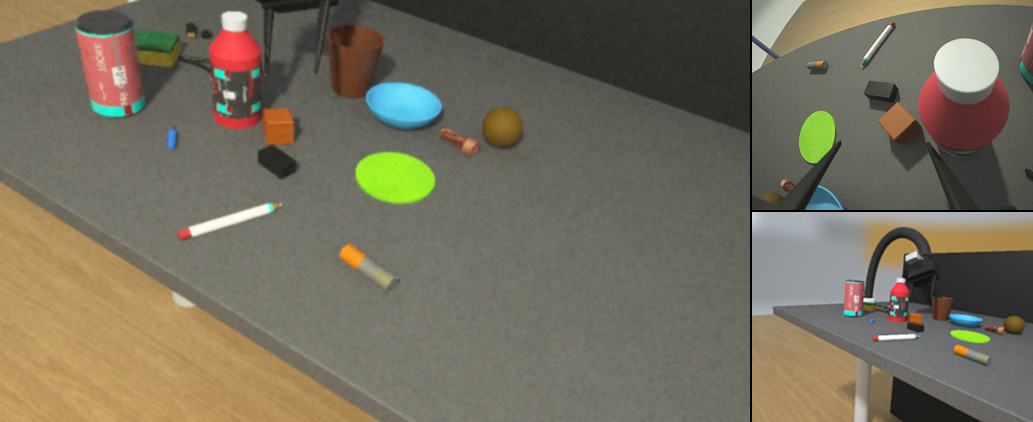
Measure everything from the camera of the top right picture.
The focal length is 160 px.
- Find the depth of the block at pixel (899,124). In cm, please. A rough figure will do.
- 18 centimetres
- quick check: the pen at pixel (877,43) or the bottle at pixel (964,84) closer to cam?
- the bottle
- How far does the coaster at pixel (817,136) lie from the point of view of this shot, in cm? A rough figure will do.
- 26 centimetres
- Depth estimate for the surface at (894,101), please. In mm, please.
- 237 millimetres
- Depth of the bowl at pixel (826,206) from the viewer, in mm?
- 203 millimetres
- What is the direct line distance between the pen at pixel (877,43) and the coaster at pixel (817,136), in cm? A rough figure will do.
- 21 centimetres
